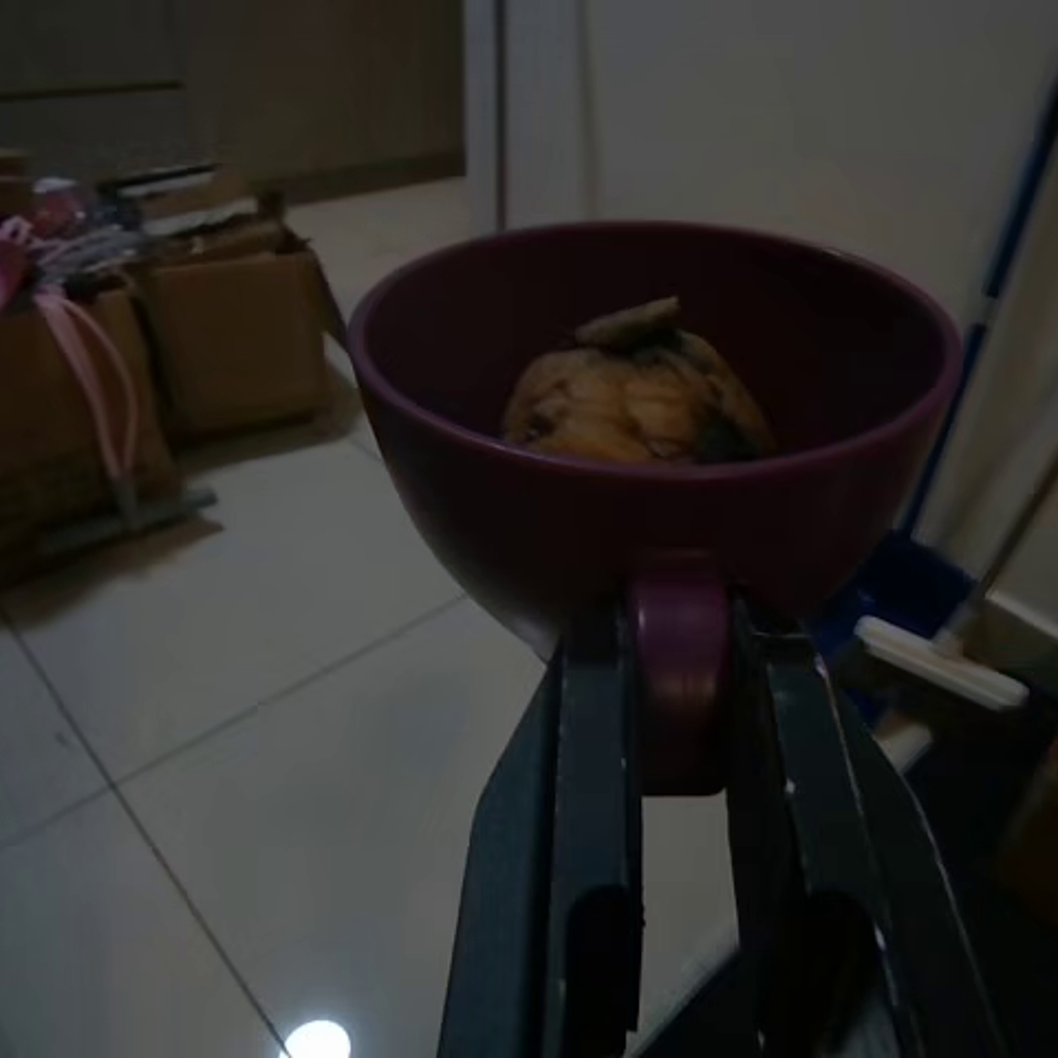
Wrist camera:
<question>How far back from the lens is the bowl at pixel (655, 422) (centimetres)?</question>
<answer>roughly 14 centimetres</answer>
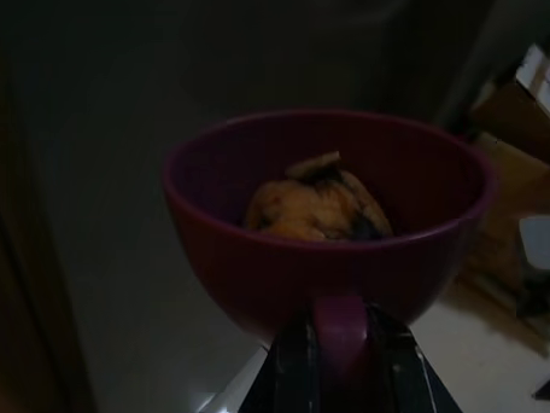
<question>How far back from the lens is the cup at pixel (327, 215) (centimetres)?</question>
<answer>roughly 14 centimetres</answer>
